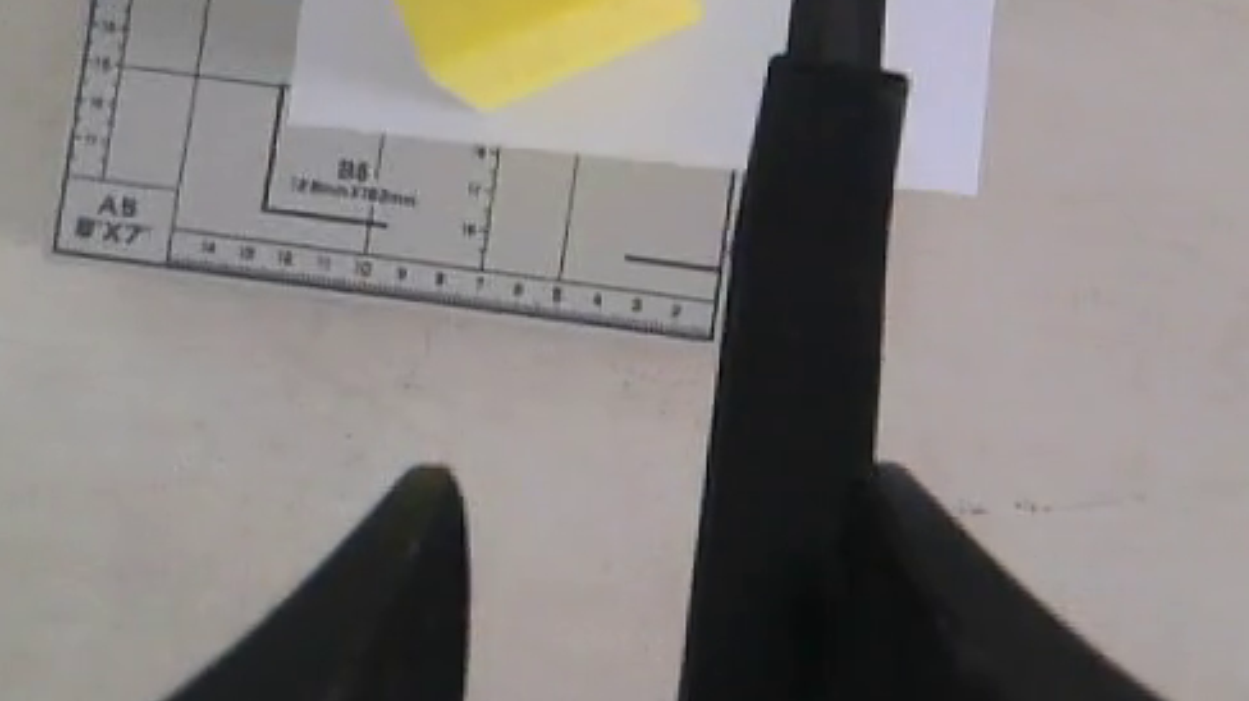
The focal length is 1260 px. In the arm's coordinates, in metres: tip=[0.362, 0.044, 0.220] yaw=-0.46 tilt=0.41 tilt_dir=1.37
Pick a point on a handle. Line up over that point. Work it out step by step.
Handle: pixel (781, 425)
Going straight down, the gripper lands at: (664, 534)
Error right in the image: about 0.013 m
Error up in the image: about 0.011 m
Image right, in the arm's axes = (cos(yaw), sin(yaw)) = (cos(-0.46), sin(-0.46)) = (0.896, -0.444)
Image up, in the arm's axes = (-sin(yaw), cos(yaw)) = (0.444, 0.896)
Move = error right * image right + error up * image up = 0.013 * (0.896, -0.444) + 0.011 * (0.444, 0.896) = (0.017, 0.004) m
Target = tip + move = (0.362, 0.044) + (0.017, 0.004) = (0.379, 0.048) m
Length of the move = sqrt(0.017^2 + 0.004^2) = 0.017 m
Lined up to begin with (within 0.02 m)? 0.017 < 0.02, so yes
